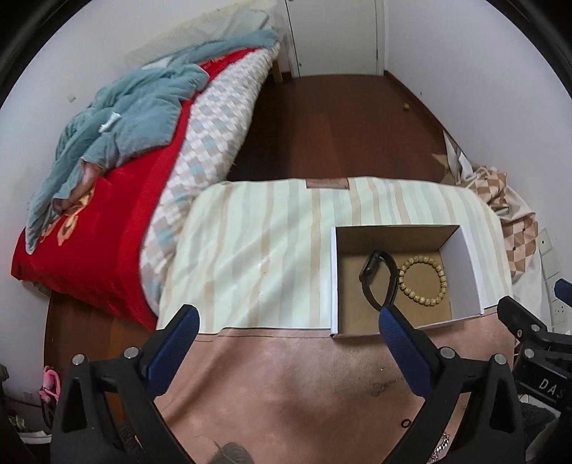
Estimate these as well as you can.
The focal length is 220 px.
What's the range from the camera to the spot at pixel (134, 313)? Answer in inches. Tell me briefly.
The distance between the lens and the spot at pixel (134, 313) is 14.7 inches.
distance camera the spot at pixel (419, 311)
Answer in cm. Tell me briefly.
Looking through the camera, the spot at pixel (419, 311) is about 24.3 centimeters away.
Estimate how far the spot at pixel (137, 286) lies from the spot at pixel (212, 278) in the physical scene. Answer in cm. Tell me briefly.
distance from the spot at pixel (212, 278) to the spot at pixel (137, 286) is roughly 14.6 centimeters
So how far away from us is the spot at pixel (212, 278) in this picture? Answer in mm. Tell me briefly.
The spot at pixel (212, 278) appears at a camera distance of 308 millimeters.
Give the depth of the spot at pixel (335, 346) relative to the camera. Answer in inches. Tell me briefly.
The spot at pixel (335, 346) is at a depth of 9.6 inches.
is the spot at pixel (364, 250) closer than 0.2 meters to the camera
Nope
